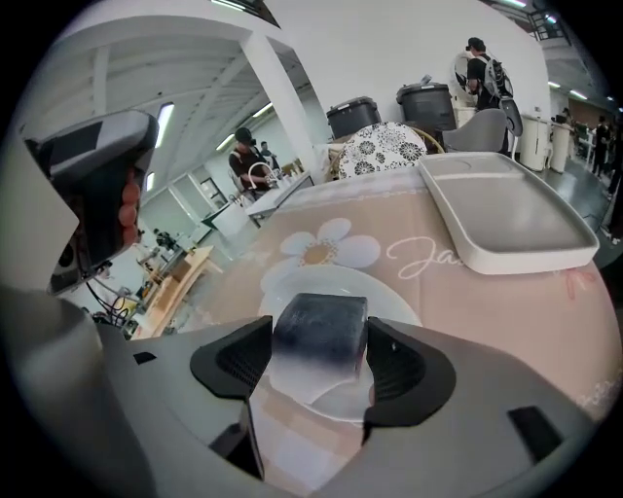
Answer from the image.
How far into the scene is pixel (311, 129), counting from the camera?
146.0cm.

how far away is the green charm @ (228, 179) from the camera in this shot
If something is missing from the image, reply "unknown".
unknown

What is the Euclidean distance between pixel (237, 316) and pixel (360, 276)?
17.7cm.

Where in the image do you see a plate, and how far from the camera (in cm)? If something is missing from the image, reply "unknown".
(287, 284), 17.6cm

